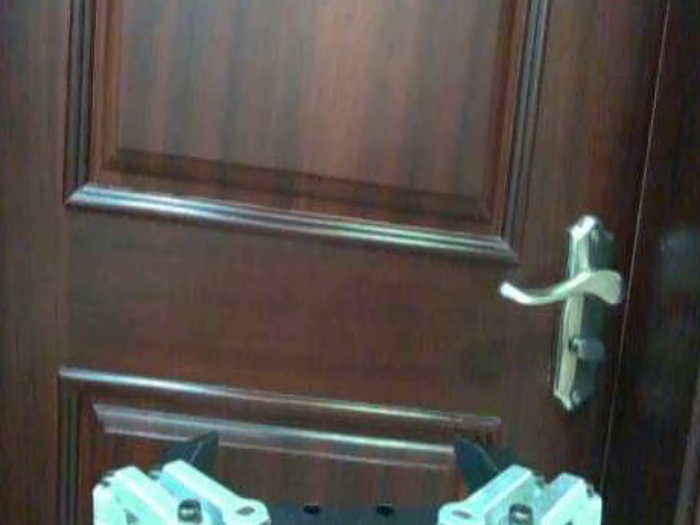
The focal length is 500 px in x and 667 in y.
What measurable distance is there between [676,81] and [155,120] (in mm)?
467

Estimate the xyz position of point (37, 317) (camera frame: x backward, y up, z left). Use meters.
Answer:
(-0.445, -0.039, 0.296)

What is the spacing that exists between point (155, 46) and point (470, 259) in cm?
32.7

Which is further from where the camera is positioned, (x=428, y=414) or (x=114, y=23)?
(x=428, y=414)

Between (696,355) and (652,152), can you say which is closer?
(696,355)

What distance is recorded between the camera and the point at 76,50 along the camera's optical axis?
1.419ft

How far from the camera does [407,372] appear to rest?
0.487m

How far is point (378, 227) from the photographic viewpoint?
1.559 ft

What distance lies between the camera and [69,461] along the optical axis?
0.459 m

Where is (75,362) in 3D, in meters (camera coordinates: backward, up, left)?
(-0.452, -0.072, 0.263)

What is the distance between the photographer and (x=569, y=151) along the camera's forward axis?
0.490 meters

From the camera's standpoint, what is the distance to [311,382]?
1.568 ft

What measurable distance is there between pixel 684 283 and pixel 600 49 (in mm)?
175

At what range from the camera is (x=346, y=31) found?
459 millimetres

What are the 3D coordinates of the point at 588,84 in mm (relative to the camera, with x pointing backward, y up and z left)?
(-488, 124, -220)

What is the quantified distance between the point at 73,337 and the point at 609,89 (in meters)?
0.535

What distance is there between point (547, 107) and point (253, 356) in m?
0.328

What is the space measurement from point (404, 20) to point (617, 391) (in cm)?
33.4

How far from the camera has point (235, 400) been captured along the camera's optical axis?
0.471 meters

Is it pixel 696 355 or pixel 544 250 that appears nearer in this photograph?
pixel 696 355

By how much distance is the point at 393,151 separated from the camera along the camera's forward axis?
0.472 metres
